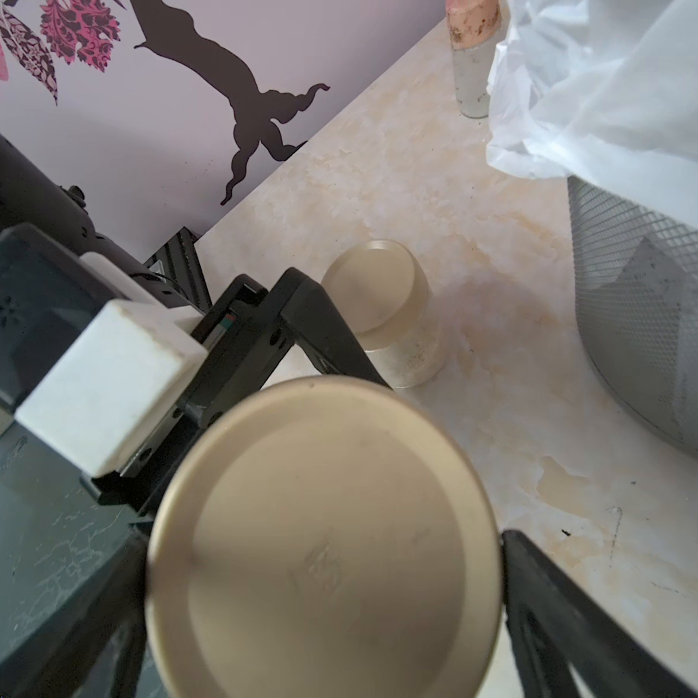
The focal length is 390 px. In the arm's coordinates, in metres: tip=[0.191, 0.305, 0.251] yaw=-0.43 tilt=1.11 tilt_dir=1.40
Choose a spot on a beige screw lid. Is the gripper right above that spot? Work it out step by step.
Beige screw lid: pixel (314, 460)
Where the gripper would land: (330, 558)
Gap right in the picture ~ 0.004 m
Gap up in the picture ~ 0.018 m
Picture right, in the arm's axes = (cos(yaw), sin(yaw)) = (cos(-0.43), sin(-0.43)) = (0.909, -0.417)
Picture up, in the arm's axes = (-sin(yaw), cos(yaw)) = (0.417, 0.909)
Move = gap right * picture right + gap up * picture up = 0.004 * (0.909, -0.417) + 0.018 * (0.417, 0.909) = (0.011, 0.015) m
Target = tip + move = (0.191, 0.305) + (0.011, 0.015) = (0.202, 0.320) m
Distance to move = sqrt(0.011**2 + 0.015**2) = 0.019 m
Lined up (within 0.02 m)? 0.019 < 0.02, so yes
